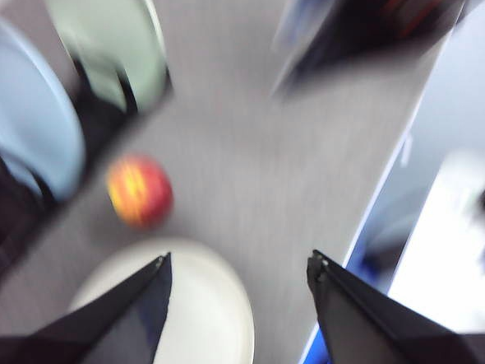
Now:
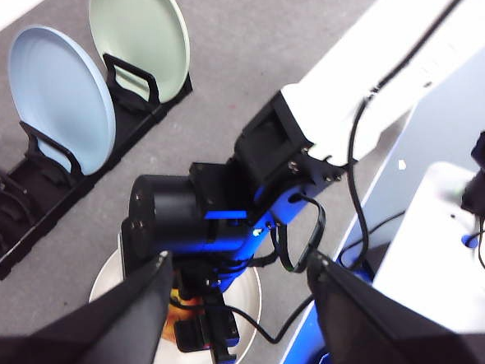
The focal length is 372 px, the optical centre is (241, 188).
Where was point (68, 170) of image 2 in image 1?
[38, 191]
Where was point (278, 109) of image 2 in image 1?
moved
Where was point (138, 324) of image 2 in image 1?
on the gripper
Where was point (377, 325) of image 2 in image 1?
on the gripper
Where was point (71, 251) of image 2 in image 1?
[43, 283]
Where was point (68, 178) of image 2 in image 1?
[38, 200]
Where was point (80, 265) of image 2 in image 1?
[54, 298]
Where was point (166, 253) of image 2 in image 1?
on the gripper
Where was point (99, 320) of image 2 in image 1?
on the gripper
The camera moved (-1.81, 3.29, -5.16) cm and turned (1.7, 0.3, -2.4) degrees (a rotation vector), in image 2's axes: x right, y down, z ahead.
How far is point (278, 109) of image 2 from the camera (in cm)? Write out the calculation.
In image 1: it moved, so can't triangulate
Depth by eye ≈ 24.3 cm
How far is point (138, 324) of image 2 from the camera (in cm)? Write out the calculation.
In image 1: it moves with the camera, so can't triangulate
Depth by eye ≈ 9.8 cm
